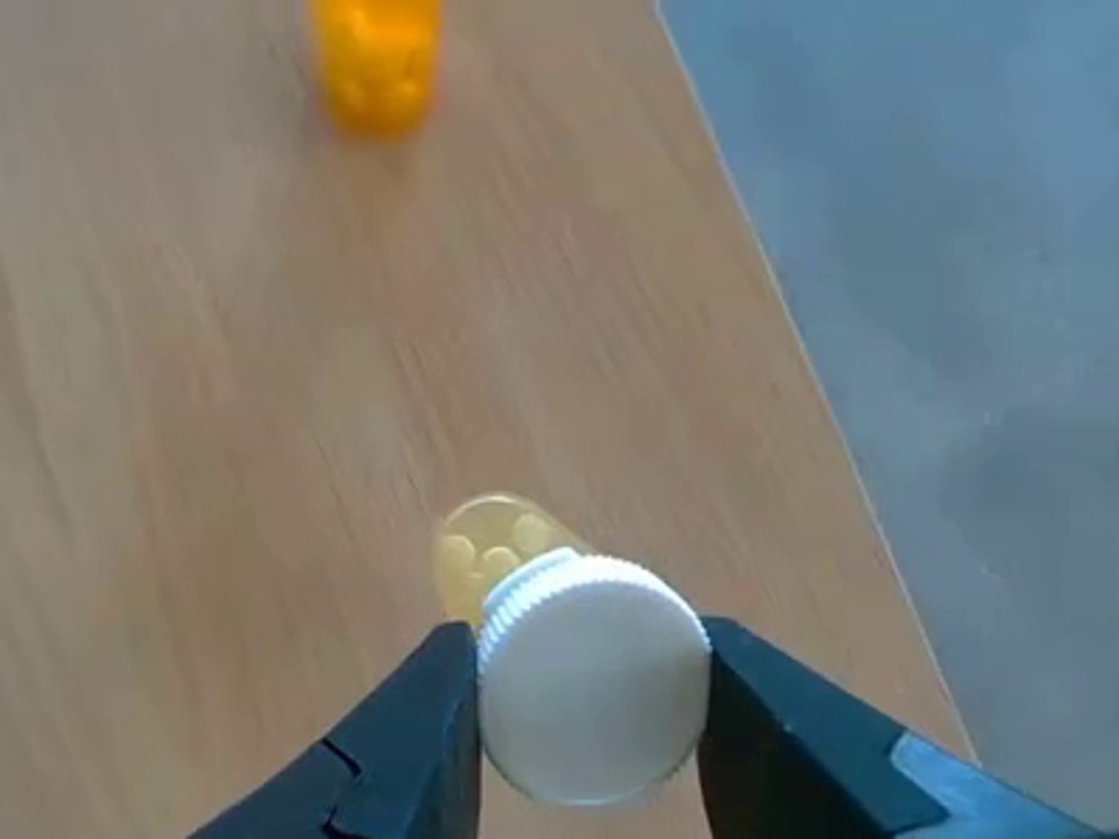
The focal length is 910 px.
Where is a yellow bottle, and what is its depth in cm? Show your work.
Location: (371, 63)
Endpoints: (321, 65), (433, 65)
Span in pixels = 433 - 321 = 112 px
Physical span ≈ 2.0 cm
Depth = focal length · physical span / span in pixels = 910 · 2.0 / 112 = 16.2 cm
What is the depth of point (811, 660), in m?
0.183
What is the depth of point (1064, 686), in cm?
126.8
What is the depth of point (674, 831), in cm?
17.8
